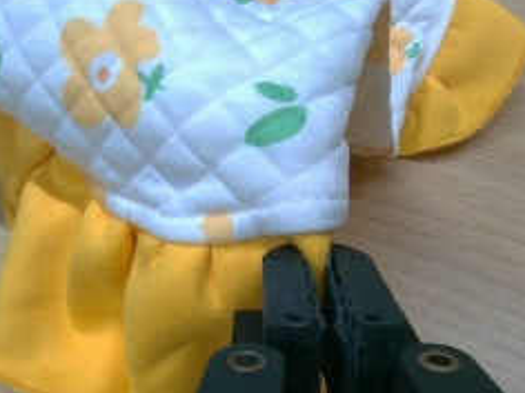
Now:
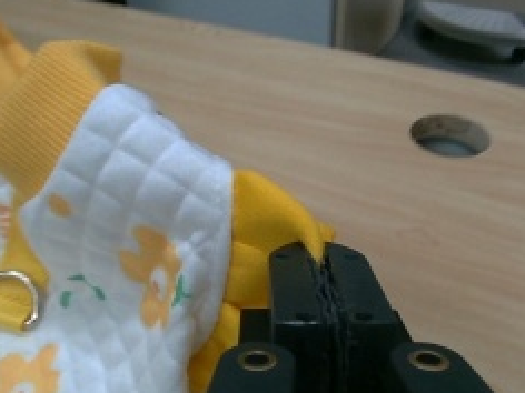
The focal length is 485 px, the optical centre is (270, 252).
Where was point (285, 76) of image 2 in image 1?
out of view
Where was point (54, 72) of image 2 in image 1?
out of view
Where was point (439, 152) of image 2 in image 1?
out of view
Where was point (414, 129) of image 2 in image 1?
out of view
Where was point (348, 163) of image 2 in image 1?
out of view
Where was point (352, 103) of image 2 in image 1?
out of view
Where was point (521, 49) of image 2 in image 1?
out of view
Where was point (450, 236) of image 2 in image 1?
out of view
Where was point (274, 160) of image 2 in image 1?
out of view
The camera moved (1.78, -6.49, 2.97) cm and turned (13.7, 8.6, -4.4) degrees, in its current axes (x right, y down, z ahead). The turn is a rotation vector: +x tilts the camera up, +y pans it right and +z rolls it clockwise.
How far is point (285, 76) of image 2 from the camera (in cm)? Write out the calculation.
Same point in image 1: out of view, so can't triangulate
Estimated depth ≈ 37.0 cm
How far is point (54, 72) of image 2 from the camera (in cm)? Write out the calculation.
Same point in image 1: out of view, so can't triangulate
Estimated depth ≈ 13.0 cm
